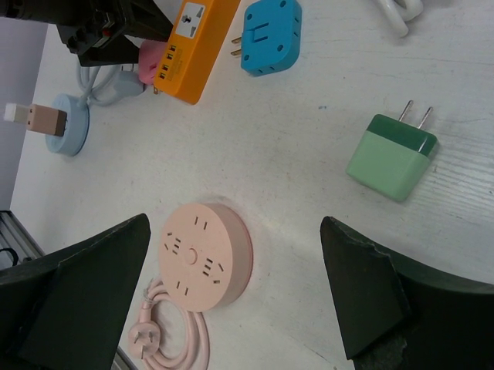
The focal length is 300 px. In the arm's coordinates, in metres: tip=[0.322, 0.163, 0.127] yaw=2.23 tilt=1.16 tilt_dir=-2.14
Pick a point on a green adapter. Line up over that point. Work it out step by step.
Green adapter: pixel (390, 161)
Where the gripper would land: (324, 229)
Error right in the picture ≈ 0.055 m
Error up in the picture ≈ 0.041 m
Picture right, in the arm's axes = (cos(yaw), sin(yaw)) = (cos(2.23), sin(2.23)) = (-0.612, 0.790)
Picture up, in the arm's axes = (-sin(yaw), cos(yaw)) = (-0.790, -0.612)
Move = error right * picture right + error up * picture up = 0.055 * (-0.612, 0.790) + 0.041 * (-0.790, -0.612) = (-0.066, 0.018) m
Goal = tip + move = (0.322, 0.163) + (-0.066, 0.018) = (0.256, 0.181) m
Length of the move = sqrt((-0.066)^2 + 0.018^2) = 0.068 m
Already lined up (within 0.02 m)? 0.068 >= 0.02, so no
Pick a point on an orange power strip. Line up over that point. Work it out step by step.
Orange power strip: pixel (203, 22)
Where the gripper would land: (324, 229)
Error right in the picture ≈ -0.103 m
Error up in the picture ≈ 0.201 m
Picture right, in the arm's axes = (cos(yaw), sin(yaw)) = (cos(2.23), sin(2.23)) = (-0.612, 0.790)
Picture up, in the arm's axes = (-sin(yaw), cos(yaw)) = (-0.790, -0.612)
Move = error right * picture right + error up * picture up = -0.103 * (-0.612, 0.790) + 0.201 * (-0.790, -0.612) = (-0.096, -0.204) m
Goal = tip + move = (0.322, 0.163) + (-0.096, -0.204) = (0.226, -0.041) m
Length of the move = sqrt((-0.096)^2 + (-0.204)^2) = 0.225 m
Already lined up (within 0.02 m)? 0.225 >= 0.02, so no
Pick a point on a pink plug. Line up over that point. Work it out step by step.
Pink plug: pixel (151, 52)
Where the gripper would land: (324, 229)
Error right in the picture ≈ -0.206 m
Error up in the picture ≈ 0.216 m
Picture right, in the arm's axes = (cos(yaw), sin(yaw)) = (cos(2.23), sin(2.23)) = (-0.612, 0.790)
Picture up, in the arm's axes = (-sin(yaw), cos(yaw)) = (-0.790, -0.612)
Move = error right * picture right + error up * picture up = -0.206 * (-0.612, 0.790) + 0.216 * (-0.790, -0.612) = (-0.045, -0.295) m
Goal = tip + move = (0.322, 0.163) + (-0.045, -0.295) = (0.277, -0.132) m
Length of the move = sqrt((-0.045)^2 + (-0.295)^2) = 0.298 m
Already lined up (within 0.02 m)? 0.298 >= 0.02, so no
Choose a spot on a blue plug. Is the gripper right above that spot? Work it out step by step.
Blue plug: pixel (272, 21)
Where the gripper would land: (324, 229)
Error right in the picture ≈ -0.033 m
Error up in the picture ≈ 0.181 m
Picture right, in the arm's axes = (cos(yaw), sin(yaw)) = (cos(2.23), sin(2.23)) = (-0.612, 0.790)
Picture up, in the arm's axes = (-sin(yaw), cos(yaw)) = (-0.790, -0.612)
Move = error right * picture right + error up * picture up = -0.033 * (-0.612, 0.790) + 0.181 * (-0.790, -0.612) = (-0.123, -0.137) m
Goal = tip + move = (0.322, 0.163) + (-0.123, -0.137) = (0.199, 0.026) m
Length of the move = sqrt((-0.123)^2 + (-0.137)^2) = 0.184 m
Lined up (within 0.02 m)? 0.184 >= 0.02, so no
